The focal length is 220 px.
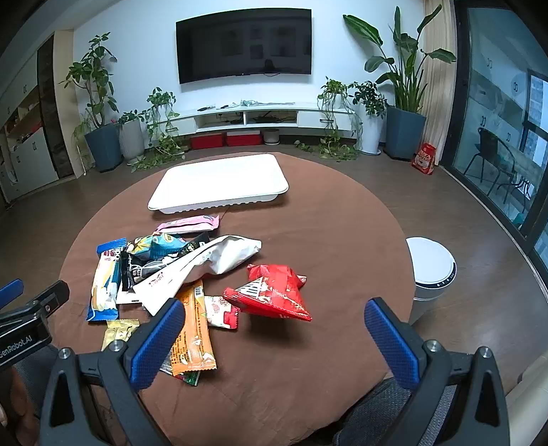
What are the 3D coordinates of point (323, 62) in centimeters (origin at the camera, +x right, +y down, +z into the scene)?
(48.3, -158.9, 168.6)

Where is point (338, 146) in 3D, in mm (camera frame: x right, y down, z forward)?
(625, -755, 1989)

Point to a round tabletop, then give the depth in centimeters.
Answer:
[327, 246], 30.3 centimeters

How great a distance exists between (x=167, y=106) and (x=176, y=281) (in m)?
2.171

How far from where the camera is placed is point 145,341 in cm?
6.4

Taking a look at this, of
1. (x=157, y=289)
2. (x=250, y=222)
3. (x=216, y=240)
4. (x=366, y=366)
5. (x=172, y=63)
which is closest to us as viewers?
(x=366, y=366)

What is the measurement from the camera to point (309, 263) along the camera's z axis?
0.914ft

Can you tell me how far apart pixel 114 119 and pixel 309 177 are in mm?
2514

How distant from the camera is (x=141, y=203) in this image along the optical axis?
1.387 ft

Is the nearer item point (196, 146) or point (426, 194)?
point (426, 194)

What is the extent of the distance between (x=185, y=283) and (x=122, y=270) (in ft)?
0.292

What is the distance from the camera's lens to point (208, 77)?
1717mm

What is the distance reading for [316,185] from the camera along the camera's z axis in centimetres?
45.2

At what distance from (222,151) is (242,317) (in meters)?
2.023

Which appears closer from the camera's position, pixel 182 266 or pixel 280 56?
pixel 182 266

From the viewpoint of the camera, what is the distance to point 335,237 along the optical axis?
12.54 inches

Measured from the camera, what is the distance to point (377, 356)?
0.555 feet

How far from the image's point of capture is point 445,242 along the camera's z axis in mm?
1014
